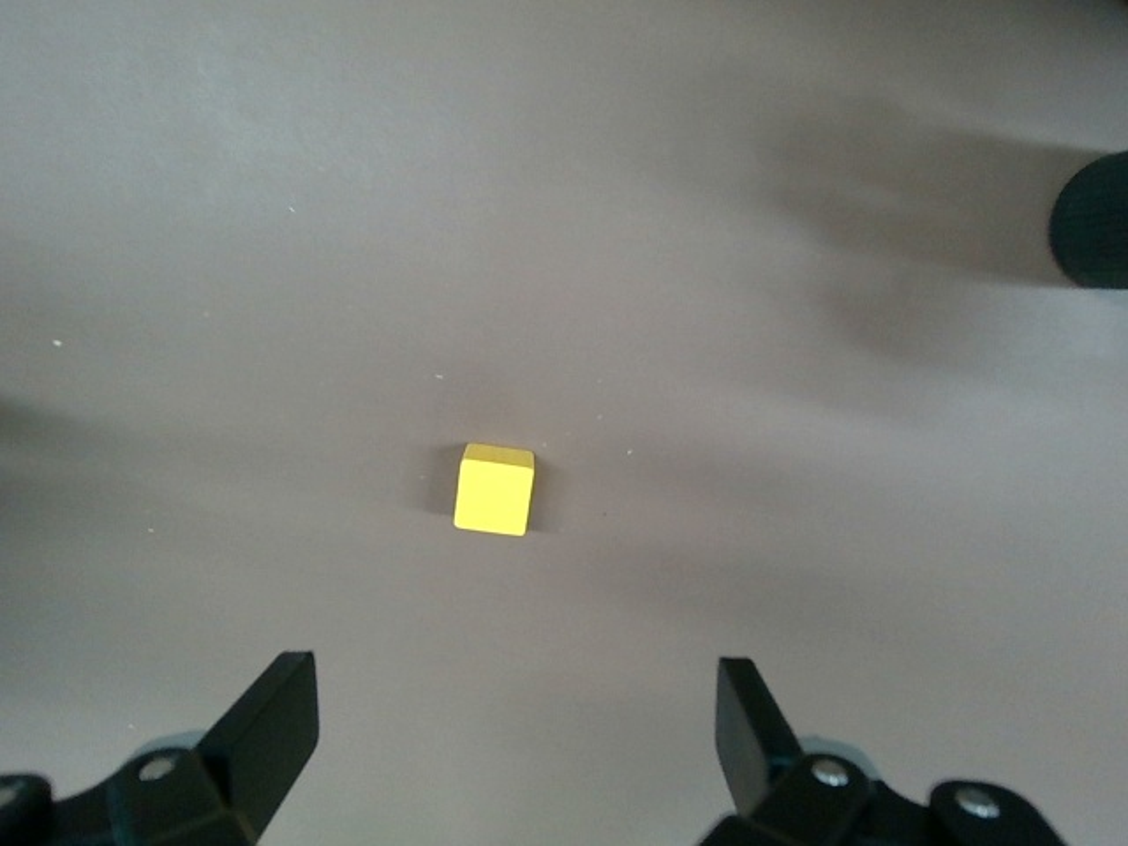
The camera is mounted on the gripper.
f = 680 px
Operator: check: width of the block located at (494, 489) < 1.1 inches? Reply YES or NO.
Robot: NO
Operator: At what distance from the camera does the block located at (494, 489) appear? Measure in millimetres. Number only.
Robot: 464
